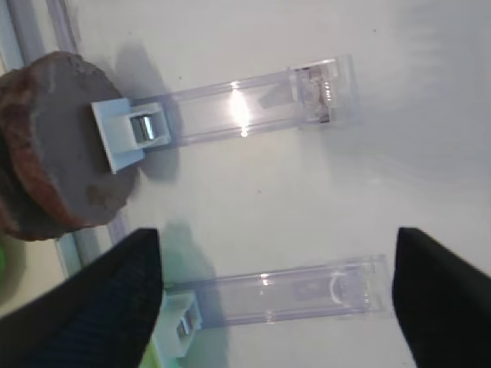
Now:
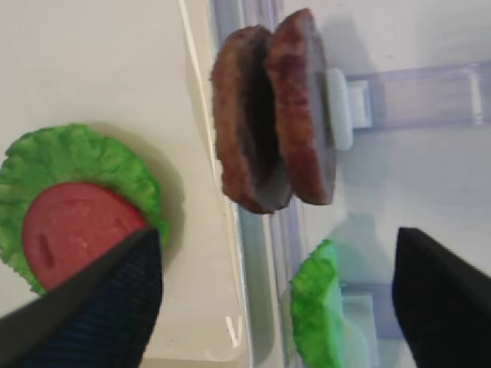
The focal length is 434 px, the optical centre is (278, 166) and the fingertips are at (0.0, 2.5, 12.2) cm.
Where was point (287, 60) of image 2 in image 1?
[11, 109]
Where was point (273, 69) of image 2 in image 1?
[1, 118]
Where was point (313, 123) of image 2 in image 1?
[41, 162]
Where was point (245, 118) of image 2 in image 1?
out of view
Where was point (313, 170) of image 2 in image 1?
[56, 201]
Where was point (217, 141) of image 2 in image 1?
out of view
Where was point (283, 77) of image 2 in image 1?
[7, 125]
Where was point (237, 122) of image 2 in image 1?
out of view
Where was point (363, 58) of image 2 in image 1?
[159, 80]
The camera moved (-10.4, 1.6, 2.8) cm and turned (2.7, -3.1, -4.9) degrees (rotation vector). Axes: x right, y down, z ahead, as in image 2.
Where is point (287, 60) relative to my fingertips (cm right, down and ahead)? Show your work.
Match in image 1: (11, 109)
Lens distortion: small
Corrected for the turn = (11, 109) rotated by (-2.7, 3.1, 4.9) degrees = (49, 110)
Disparity in x = 49 - 287 = -238 px
Pixels from centre = 49 - 278 = -229 px
Depth = (focal length × move right - pixels from centre × move ahead) / disparity = (434 × (-10.4) - (-229) × 2.8) / (-238) = (-4513.6 - (-641.2)) / (-238) = -3872.4 / (-238) = 16.3 cm
Right of the camera = (x - centre x) × depth / focal length = (287 - 278) × 16.3 / 434 = 0.3 cm
Down from the camera = (y - centre y) × depth / focal length = (60 - 166) × 16.3 / 434 = -4.0 cm
Offset = (right, down, depth) - fingertips = (0.3, -4.0, 16.3) - (0.0, 2.5, 12.2) = (0.3, -6.5, 4.1) cm
If I closed now, would that point be between the fingertips? no
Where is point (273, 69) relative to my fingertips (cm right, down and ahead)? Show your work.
Match in image 1: (1, 118)
Lens distortion: small
Corrected for the turn = (1, 118) rotated by (-2.7, 3.1, 4.9) degrees = (38, 118)
Disparity in x = 38 - 273 = -235 px
Pixels from centre = 38 - 278 = -240 px
Depth = (focal length × move right - pixels from centre × move ahead) / disparity = (434 × (-10.4) - (-240) × 2.8) / (-235) = (-4513.6 - (-672)) / (-235) = -3841.6 / (-235) = 16.3 cm
Right of the camera = (x - centre x) × depth / focal length = (273 - 278) × 16.3 / 434 = -0.2 cm
Down from the camera = (y - centre y) × depth / focal length = (69 - 166) × 16.3 / 434 = -3.6 cm
Offset = (right, down, depth) - fingertips = (-0.2, -3.6, 16.3) - (0.0, 2.5, 12.2) = (-0.2, -6.1, 4.1) cm
If I closed now, would that point be between the fingertips? no
